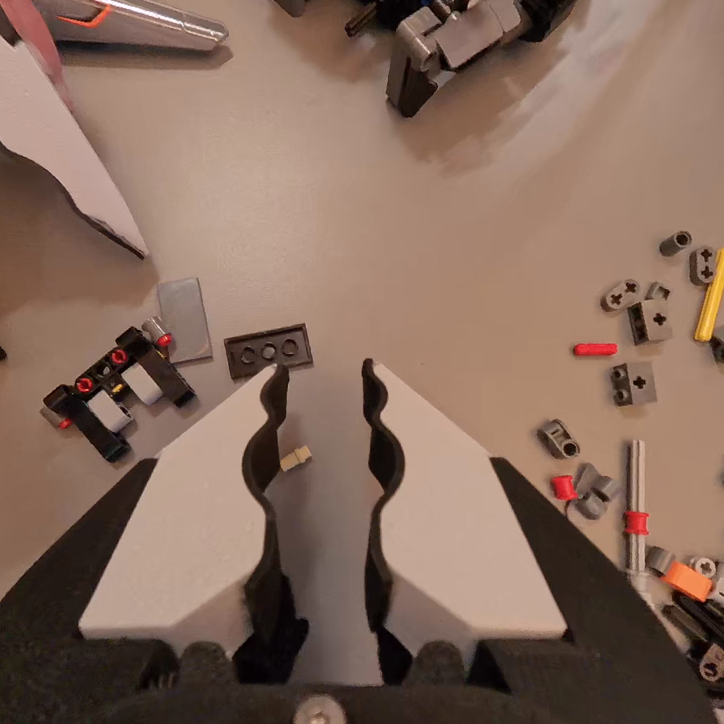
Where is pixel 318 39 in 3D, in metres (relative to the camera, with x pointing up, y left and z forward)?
(0.135, 0.020, 0.208)

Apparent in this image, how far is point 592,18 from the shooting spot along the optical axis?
0.223 m

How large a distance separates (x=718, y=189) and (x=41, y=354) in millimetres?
282

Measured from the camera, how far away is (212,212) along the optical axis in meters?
0.186

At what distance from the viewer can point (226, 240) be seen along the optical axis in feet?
0.604

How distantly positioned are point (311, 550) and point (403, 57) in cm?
18.5

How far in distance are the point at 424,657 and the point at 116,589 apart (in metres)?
0.045

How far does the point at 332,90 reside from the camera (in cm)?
20.3

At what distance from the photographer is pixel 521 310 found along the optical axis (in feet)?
0.624

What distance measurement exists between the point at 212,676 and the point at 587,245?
20.2 centimetres

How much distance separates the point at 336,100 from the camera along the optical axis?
0.664ft

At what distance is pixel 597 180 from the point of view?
0.206m

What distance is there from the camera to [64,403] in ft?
0.498

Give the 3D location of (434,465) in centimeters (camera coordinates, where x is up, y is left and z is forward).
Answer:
(-2.1, -1.4, 9.1)

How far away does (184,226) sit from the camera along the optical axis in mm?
184

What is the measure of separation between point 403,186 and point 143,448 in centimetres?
14.7

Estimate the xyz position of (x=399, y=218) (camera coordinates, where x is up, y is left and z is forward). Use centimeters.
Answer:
(5.7, -1.4, 19.4)
